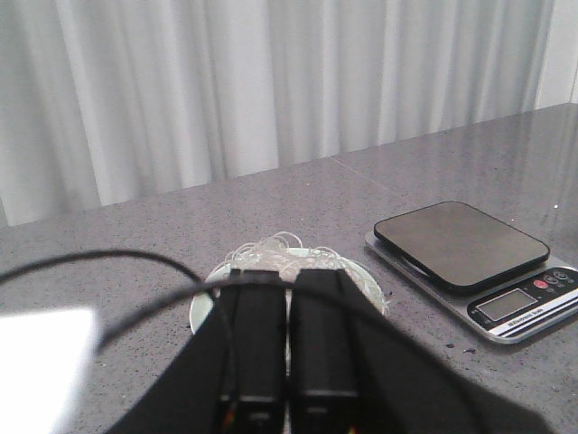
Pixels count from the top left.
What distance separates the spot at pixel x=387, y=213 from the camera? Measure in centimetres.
Roughly 62.0 centimetres from the viewpoint.
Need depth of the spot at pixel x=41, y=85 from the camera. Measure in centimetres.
The camera is 63.7 centimetres from the spot at pixel x=41, y=85.
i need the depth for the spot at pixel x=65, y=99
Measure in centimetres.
The camera is 64.7 centimetres from the spot at pixel x=65, y=99.
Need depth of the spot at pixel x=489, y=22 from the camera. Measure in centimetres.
Its depth is about 91.2 centimetres.
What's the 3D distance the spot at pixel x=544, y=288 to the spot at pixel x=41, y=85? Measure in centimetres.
About 67.6 centimetres apart.
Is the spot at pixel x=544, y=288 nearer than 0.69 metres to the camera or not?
yes
